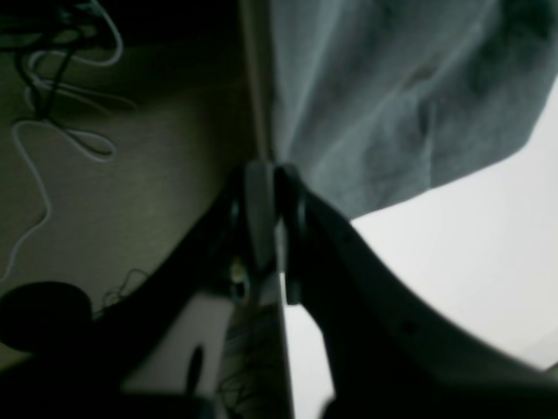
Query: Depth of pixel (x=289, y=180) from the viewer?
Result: The camera is 98 mm from pixel (x=289, y=180).
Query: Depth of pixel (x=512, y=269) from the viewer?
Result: The camera is 252 mm from pixel (x=512, y=269).
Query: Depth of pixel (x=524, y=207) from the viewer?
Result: The camera is 221 mm from pixel (x=524, y=207).
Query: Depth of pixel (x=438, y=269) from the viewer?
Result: The camera is 212 mm from pixel (x=438, y=269).
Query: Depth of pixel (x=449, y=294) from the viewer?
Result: The camera is 230 mm from pixel (x=449, y=294).
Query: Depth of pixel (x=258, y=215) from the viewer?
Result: The camera is 96 mm from pixel (x=258, y=215).
